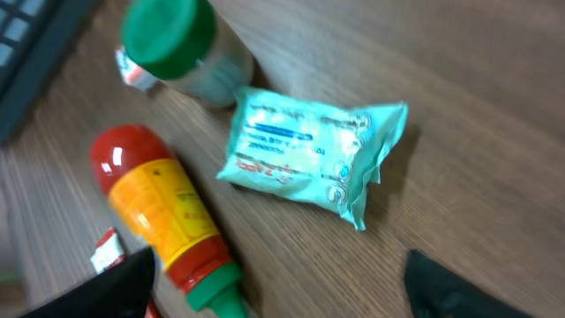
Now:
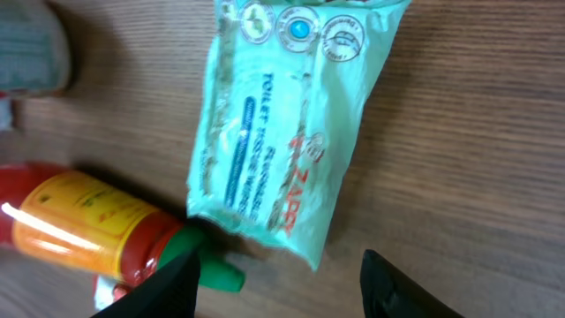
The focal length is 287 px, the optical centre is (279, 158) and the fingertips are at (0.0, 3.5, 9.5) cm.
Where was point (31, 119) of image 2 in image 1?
[166, 98]
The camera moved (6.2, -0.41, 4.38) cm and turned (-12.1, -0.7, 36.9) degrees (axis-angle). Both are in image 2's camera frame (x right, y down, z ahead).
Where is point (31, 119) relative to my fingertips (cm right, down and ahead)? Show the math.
Match in image 1: (166, 98)
Lens distortion: small
With the camera's turn undone = (166, 98) rotated by (12.1, 0.7, -36.9) degrees = (133, 120)
Shift in x = 133 − 31 = 102 px
Pixels from centre = 133 − 279 = -146 px
Depth = (focal length × move right − pixels from centre × move ahead) / shift = (287 × 6.2 − (-146) × 4.38) / 102 = (1779.4 − (-639.48)) / 102 = 2418.88 / 102 = 23.7 cm
Right of the camera ≈ -20.8 cm
Down from the camera ≈ -3.2 cm
From the fingertips = (right, down, depth) − fingertips = (-20.8, -3.2, 23.7) − (0.0, 3.5, 9.5) = (-20.8, -6.7, 14.2) cm
Between the fingers? no
